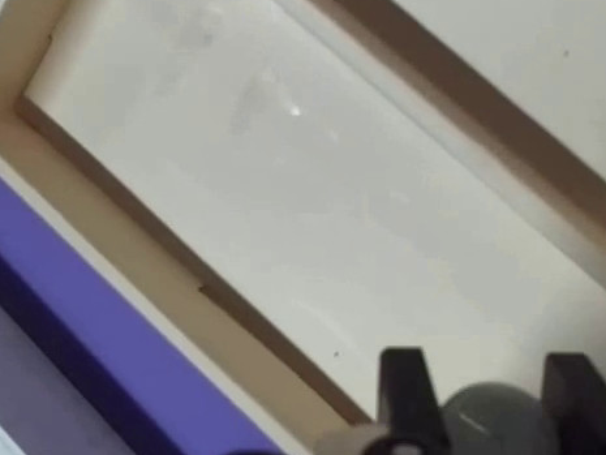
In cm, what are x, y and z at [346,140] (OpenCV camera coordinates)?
(1.1, -2.3, 25.7)

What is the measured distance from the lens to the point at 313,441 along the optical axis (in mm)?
258

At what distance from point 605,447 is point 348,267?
0.136 metres

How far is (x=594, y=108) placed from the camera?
0.233m

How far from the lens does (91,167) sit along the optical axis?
290 mm

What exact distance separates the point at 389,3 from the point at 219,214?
0.075 metres

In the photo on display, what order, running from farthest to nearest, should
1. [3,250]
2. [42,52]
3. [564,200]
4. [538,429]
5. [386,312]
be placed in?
[3,250] → [42,52] → [386,312] → [564,200] → [538,429]

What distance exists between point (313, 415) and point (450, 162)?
0.261ft

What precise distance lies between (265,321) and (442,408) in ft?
0.426

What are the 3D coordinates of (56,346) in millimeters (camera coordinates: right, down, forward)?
(-81, 39, 314)

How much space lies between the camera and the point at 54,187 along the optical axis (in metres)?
0.278

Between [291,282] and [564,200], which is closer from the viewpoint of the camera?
[564,200]

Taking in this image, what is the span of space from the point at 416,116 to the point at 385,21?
0.033 meters

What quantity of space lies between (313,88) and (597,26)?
0.240 feet

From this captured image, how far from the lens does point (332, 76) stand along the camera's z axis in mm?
256

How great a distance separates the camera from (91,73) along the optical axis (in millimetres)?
284

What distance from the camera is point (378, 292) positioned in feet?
0.857

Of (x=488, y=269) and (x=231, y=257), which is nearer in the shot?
(x=488, y=269)

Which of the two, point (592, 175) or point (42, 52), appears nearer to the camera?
point (592, 175)

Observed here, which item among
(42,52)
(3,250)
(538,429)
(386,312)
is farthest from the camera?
(3,250)

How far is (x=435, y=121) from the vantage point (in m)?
0.230

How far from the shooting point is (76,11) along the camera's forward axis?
282mm

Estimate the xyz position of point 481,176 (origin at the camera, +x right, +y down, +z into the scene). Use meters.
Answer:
(0.043, -0.012, 0.230)
